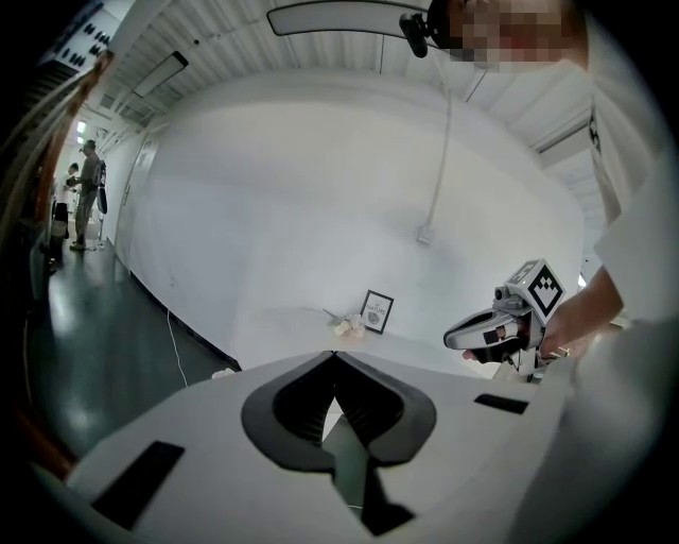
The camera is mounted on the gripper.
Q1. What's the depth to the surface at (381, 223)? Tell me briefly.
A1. I'd say 85.2 cm.

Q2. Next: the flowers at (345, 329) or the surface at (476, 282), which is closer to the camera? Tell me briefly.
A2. The closer one is the flowers at (345, 329).

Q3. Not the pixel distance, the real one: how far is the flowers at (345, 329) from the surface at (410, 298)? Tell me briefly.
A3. Roughly 43.1 cm.

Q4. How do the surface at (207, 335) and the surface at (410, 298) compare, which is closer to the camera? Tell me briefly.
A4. That's the surface at (410, 298).

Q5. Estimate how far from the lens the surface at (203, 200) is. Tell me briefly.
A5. It's 98.3 cm away.

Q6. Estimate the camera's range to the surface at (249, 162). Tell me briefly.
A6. About 92.2 cm from the camera.

